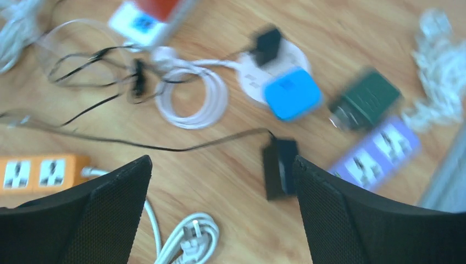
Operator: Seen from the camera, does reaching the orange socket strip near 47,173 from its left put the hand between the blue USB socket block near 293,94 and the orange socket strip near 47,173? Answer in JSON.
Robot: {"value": "no"}
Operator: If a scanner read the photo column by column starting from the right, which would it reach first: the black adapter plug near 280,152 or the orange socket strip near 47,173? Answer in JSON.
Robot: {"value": "the black adapter plug"}
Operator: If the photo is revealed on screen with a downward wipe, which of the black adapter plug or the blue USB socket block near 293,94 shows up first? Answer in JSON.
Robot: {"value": "the blue USB socket block"}
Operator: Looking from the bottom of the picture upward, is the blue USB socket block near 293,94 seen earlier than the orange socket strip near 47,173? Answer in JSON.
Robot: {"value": "no"}
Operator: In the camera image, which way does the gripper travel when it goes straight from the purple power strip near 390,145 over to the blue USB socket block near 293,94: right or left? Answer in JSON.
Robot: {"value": "left"}
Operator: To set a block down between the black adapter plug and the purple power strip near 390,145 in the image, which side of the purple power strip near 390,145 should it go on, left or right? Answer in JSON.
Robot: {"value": "left"}
